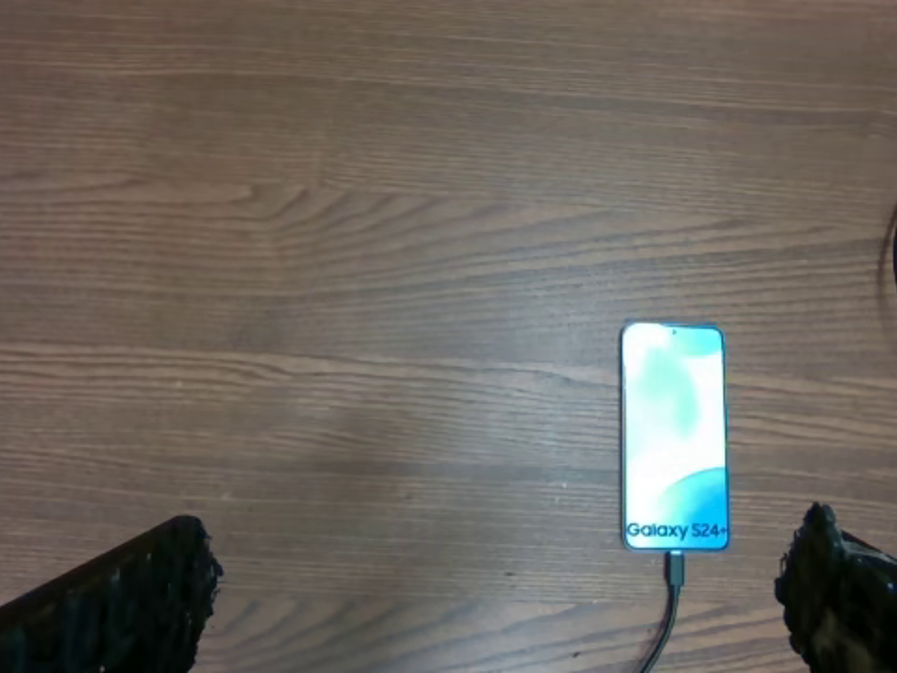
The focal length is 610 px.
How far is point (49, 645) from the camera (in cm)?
6.3
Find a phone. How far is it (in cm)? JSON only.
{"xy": [671, 354], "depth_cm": 44.1}
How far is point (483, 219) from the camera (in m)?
0.454
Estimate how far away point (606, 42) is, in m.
0.487
